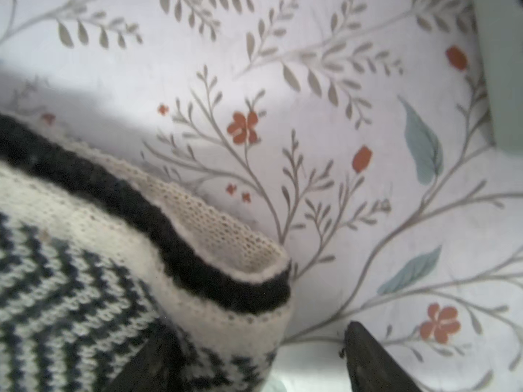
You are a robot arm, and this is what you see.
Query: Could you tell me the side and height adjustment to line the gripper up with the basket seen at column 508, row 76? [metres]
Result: 0.081 m right, then 0.085 m up
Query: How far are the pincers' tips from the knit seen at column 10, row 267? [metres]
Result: 0.101 m
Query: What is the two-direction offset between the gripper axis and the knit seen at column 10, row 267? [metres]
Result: 0.098 m left, then 0.024 m up
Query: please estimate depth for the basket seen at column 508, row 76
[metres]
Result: 0.082 m
